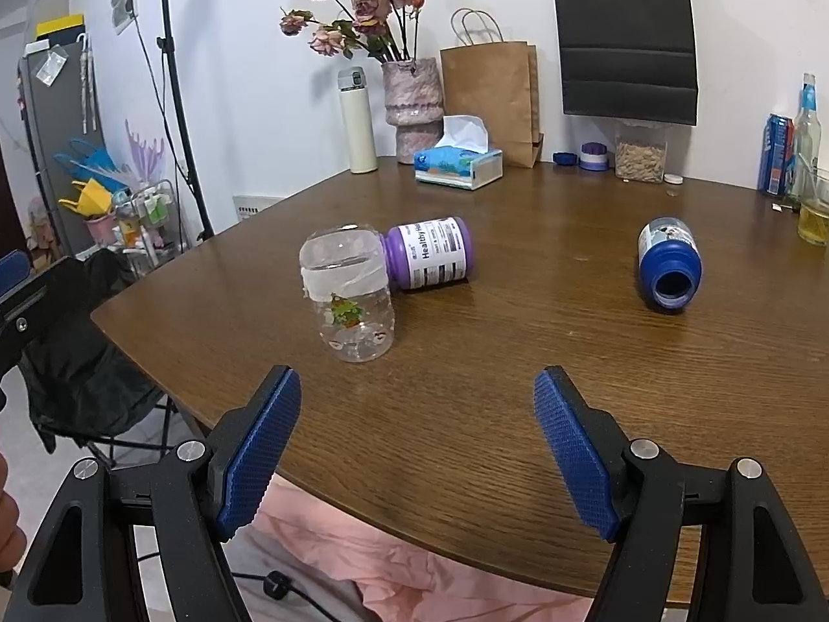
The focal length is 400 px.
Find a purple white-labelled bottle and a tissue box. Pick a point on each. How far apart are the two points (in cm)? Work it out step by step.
Purple white-labelled bottle: at (425, 254), depth ~ 36.6 cm
Tissue box: at (447, 167), depth ~ 67.6 cm
Gap across the image ~ 16.4 cm
Depth gap = 67.6 - 36.6 = 31.0 cm
Distance = sqrt(gap across the image**2 + depth gap**2) = sqrt(16.4**2 + 31.0**2) = 35.1 cm
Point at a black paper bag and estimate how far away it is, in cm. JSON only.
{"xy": [623, 0], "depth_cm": 49.7}
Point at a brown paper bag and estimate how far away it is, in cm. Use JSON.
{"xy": [490, 82], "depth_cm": 75.3}
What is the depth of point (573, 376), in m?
0.27
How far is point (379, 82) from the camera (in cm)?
93.5
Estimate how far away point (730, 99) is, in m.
0.56
